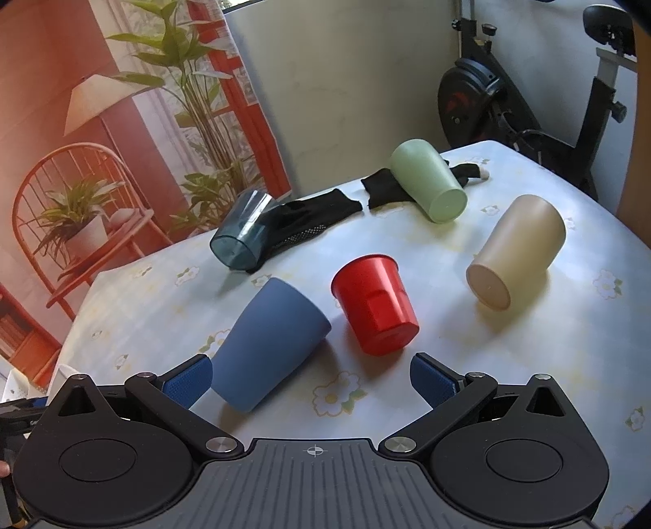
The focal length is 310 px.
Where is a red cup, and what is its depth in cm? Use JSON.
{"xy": [376, 302], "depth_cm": 22.7}
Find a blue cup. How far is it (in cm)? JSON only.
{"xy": [268, 341], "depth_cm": 22.7}
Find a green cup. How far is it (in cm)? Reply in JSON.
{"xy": [429, 179], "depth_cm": 32.1}
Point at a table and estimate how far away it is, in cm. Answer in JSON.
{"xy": [528, 366], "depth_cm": 19.6}
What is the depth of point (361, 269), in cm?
24.4
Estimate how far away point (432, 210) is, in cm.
32.3
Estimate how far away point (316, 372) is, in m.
0.258
